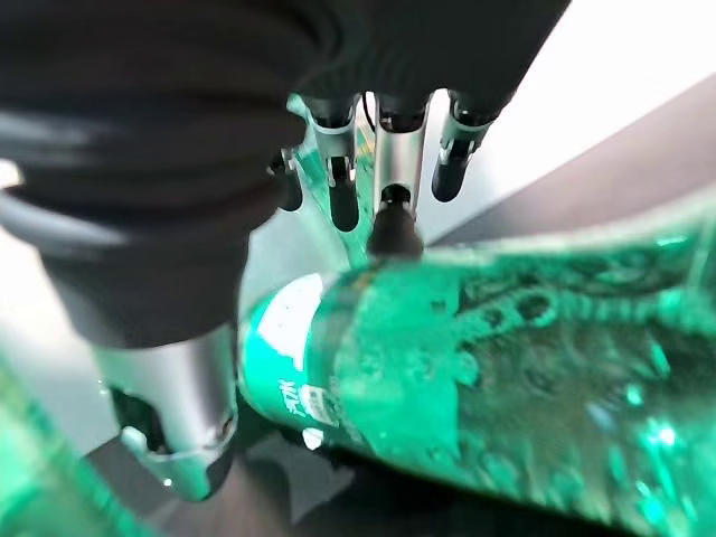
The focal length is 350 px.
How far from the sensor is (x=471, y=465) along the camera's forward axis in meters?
0.080

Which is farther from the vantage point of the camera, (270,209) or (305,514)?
(305,514)

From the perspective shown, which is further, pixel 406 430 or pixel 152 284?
pixel 406 430

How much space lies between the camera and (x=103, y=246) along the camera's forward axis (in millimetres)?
51

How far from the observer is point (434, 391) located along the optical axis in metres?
0.082

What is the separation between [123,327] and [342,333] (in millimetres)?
52

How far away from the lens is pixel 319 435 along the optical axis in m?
0.109

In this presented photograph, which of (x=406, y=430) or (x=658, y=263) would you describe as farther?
(x=406, y=430)

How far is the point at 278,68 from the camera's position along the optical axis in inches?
2.08

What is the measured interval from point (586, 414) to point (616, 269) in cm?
2.7

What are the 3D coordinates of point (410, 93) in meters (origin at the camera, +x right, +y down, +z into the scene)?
(0.016, -0.045, 0.083)

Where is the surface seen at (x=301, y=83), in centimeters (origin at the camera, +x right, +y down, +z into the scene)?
(-0.7, -3.4, 5.9)

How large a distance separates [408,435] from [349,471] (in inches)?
2.38

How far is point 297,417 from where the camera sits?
0.361 ft

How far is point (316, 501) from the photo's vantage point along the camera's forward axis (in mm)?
133

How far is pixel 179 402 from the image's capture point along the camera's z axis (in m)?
0.073

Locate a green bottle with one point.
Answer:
(503, 358)
